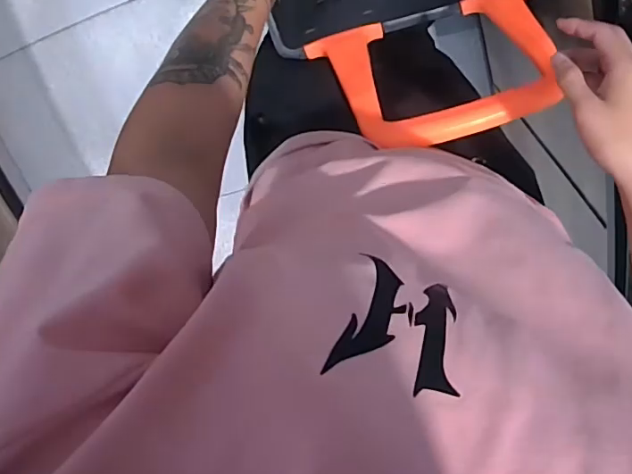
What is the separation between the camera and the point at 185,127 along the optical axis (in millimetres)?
344

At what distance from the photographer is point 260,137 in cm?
59.6

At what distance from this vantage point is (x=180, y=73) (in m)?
0.356

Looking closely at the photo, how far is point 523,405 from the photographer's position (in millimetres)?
204

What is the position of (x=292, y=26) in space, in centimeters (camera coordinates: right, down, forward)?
(-3.8, -28.4, 71.3)

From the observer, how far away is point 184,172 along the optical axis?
33.6 centimetres

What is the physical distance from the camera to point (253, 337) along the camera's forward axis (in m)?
0.207

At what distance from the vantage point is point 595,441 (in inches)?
7.73

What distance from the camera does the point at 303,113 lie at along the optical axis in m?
0.587

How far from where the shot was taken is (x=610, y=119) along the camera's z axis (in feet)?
1.141

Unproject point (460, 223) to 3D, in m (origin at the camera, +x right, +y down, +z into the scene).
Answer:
(0.090, -0.007, 0.334)
